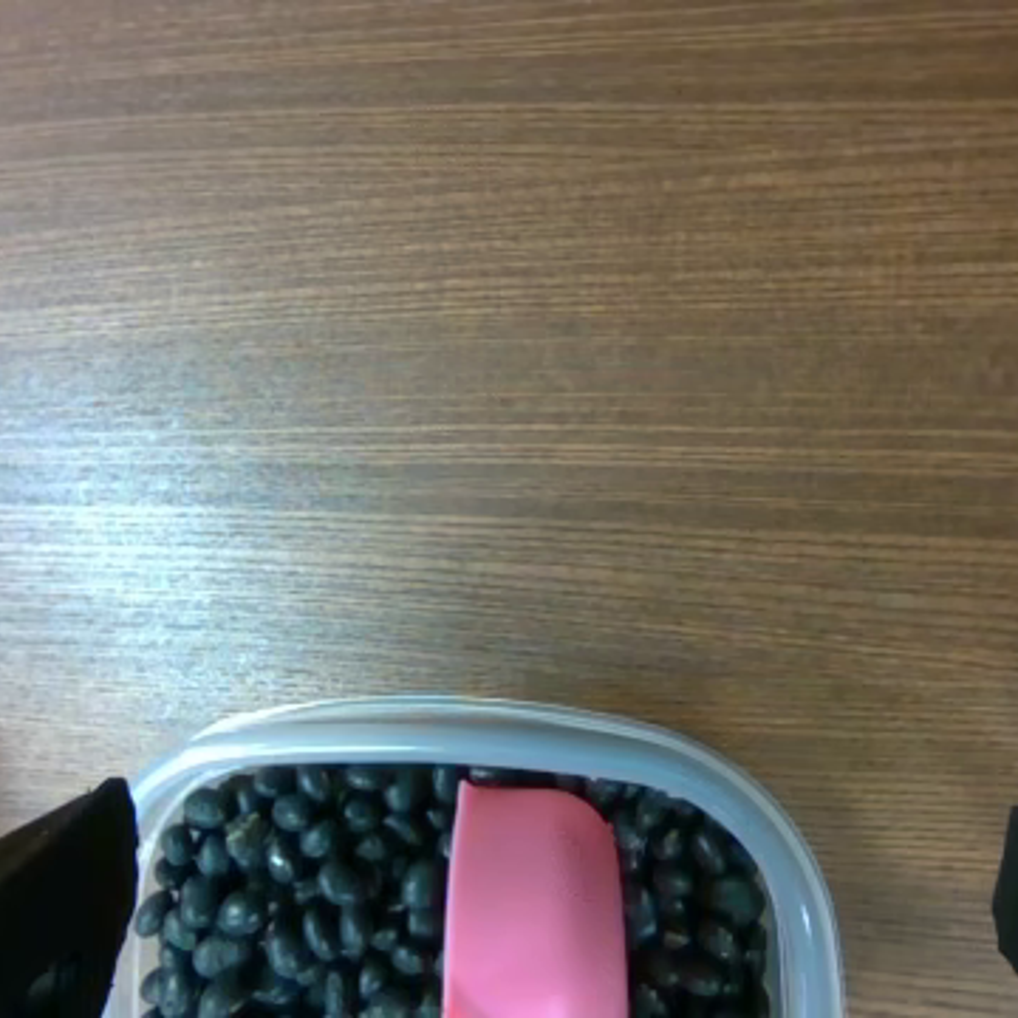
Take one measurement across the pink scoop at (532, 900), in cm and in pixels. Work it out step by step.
Actual size ≈ 3.6 cm
Edges: (448, 900), (620, 900)
Size in the image = 620 - 448 = 172 px
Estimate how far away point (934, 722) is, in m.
0.235
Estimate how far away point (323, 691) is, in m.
0.272
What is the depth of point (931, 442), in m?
0.242
